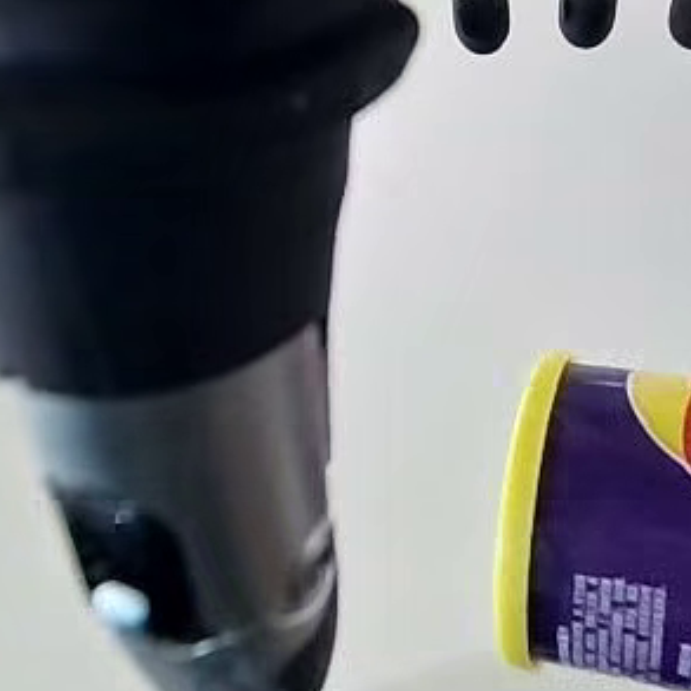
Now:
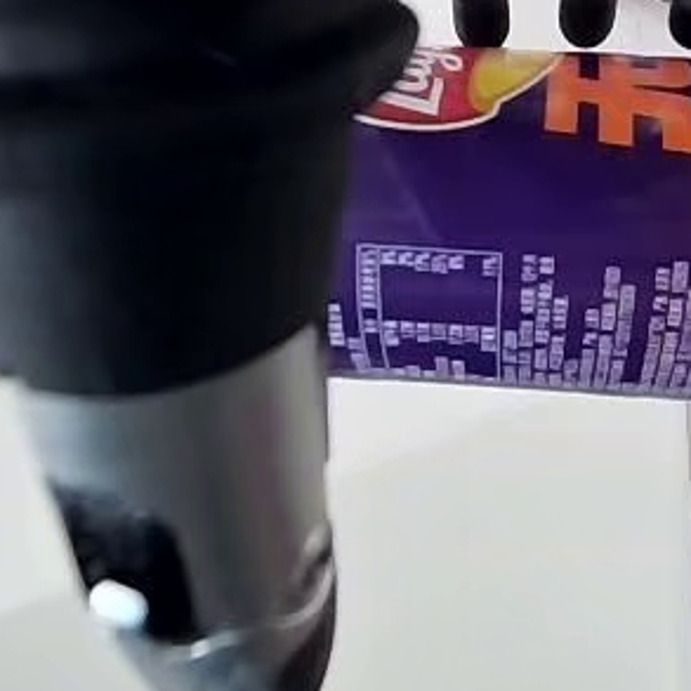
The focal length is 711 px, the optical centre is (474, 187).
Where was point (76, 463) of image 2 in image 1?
on the gripper
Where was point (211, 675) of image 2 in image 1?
on the gripper
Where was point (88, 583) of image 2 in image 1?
on the gripper
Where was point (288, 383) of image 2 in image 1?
on the gripper
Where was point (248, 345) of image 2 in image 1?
on the gripper
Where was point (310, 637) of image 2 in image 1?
on the gripper
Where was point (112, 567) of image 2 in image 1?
on the gripper
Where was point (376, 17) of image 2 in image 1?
on the gripper
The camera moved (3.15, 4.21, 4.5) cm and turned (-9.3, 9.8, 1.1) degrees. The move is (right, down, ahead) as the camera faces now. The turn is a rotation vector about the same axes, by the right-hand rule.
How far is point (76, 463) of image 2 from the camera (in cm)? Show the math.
Same point in image 1: it moves with the camera, so can't triangulate
Estimated depth ≈ 6.5 cm
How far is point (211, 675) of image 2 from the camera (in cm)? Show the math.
Same point in image 1: it moves with the camera, so can't triangulate
Estimated depth ≈ 7.5 cm
